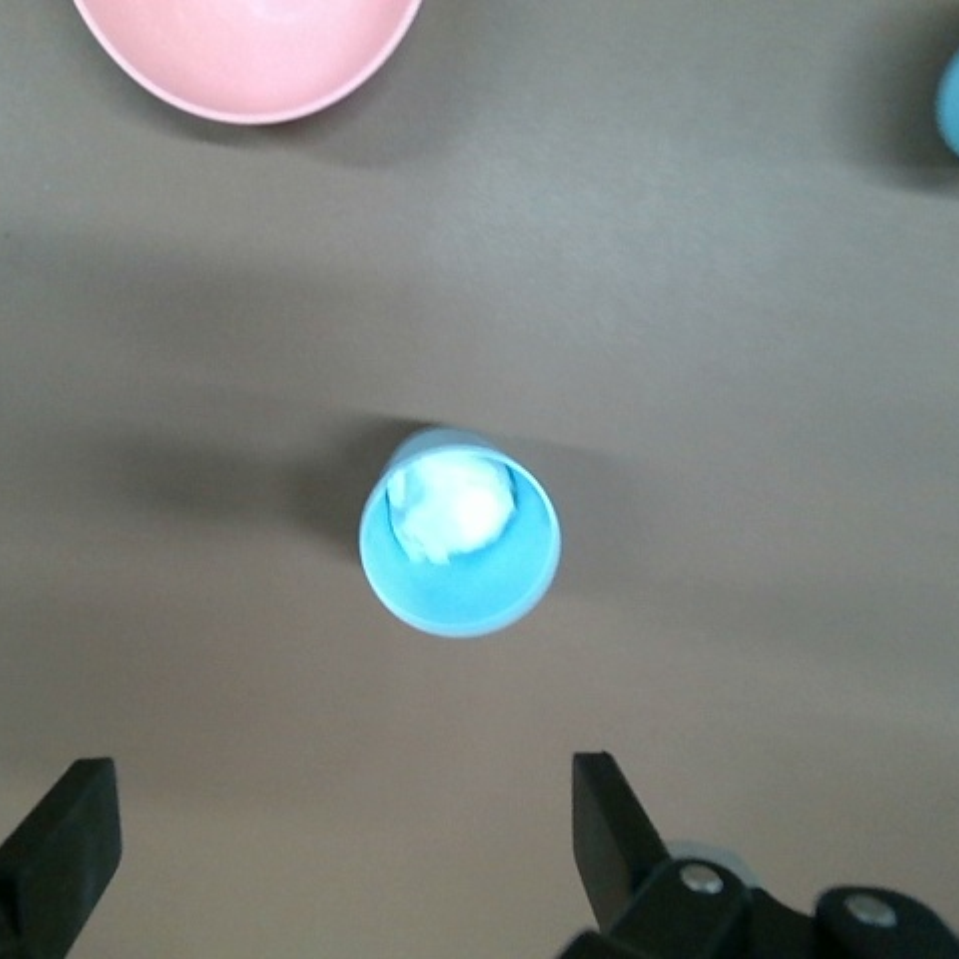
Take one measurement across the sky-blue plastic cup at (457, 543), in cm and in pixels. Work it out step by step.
True size ≈ 8.5 cm
Edges: (411, 623), (509, 456)
Apparent size = √((509 − 411)² + (623 − 456)²) = 194 px
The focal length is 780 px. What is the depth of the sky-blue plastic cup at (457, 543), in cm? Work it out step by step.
Distance = focal length × true size / apparent size = 780 × 8.5 / 194 = 34.2 cm
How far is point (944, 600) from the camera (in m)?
0.385
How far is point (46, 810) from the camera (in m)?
0.126
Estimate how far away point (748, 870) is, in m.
0.436
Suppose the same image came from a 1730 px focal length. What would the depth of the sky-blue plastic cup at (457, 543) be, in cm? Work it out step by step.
Distance = focal length × true size / apparent size = 1730 × 8.5 / 194 = 75.8 cm
